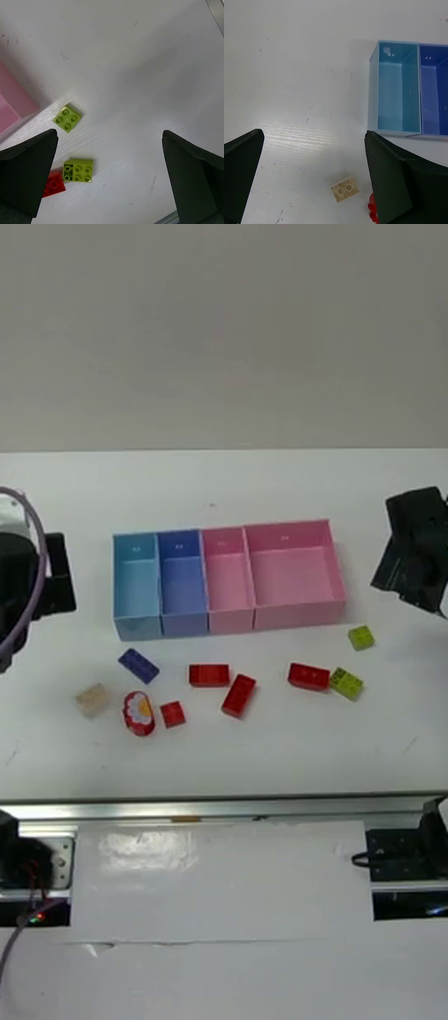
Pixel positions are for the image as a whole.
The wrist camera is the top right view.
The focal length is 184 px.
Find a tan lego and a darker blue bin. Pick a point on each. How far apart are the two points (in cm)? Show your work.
Tan lego: at (344, 188), depth ≈ 33.3 cm
Darker blue bin: at (443, 84), depth ≈ 36.5 cm
Gap in the image plane ≈ 28.3 cm
Depth gap = 36.5 - 33.3 = 3.2 cm
Total distance = √(gap in the image plane² + depth gap²) = √(28.3² + 3.2²) = 28.5 cm
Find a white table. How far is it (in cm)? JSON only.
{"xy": [286, 70], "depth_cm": 40.5}
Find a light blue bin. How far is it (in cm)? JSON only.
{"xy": [373, 93], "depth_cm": 35.1}
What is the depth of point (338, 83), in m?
0.40
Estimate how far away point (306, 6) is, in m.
0.44
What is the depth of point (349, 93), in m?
0.39
